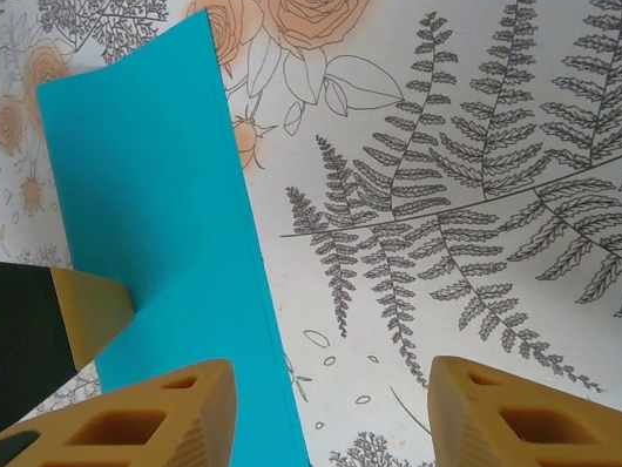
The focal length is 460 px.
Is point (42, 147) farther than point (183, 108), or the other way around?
point (42, 147)

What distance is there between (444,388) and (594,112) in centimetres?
6.8

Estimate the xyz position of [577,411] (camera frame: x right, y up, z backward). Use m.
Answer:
(0.041, -0.027, -0.069)

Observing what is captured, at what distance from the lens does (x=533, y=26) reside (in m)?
0.10

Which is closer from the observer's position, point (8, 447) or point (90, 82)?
point (8, 447)

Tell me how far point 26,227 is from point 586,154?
253mm

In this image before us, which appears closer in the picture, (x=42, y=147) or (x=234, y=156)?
(x=234, y=156)

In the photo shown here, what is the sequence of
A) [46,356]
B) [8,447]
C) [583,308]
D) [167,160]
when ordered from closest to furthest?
1. [8,447]
2. [583,308]
3. [46,356]
4. [167,160]

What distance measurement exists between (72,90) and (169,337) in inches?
4.49

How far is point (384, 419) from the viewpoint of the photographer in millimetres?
141

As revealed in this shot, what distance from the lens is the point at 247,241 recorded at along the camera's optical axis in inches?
6.25

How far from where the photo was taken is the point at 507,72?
0.345 feet

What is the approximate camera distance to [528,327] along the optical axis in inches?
4.44

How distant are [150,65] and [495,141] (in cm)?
12.8

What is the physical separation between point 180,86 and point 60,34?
0.08 m

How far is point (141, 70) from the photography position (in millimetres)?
174

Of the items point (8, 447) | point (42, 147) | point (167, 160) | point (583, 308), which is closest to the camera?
point (8, 447)

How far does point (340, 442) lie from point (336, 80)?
11.4 cm

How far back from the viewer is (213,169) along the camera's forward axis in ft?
0.53

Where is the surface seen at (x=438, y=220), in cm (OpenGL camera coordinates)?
(3.4, 0.4, -12.1)

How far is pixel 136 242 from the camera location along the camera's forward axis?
0.629 feet

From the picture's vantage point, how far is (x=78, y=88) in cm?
19.8

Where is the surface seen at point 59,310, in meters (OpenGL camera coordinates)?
(-0.082, -0.025, -0.154)
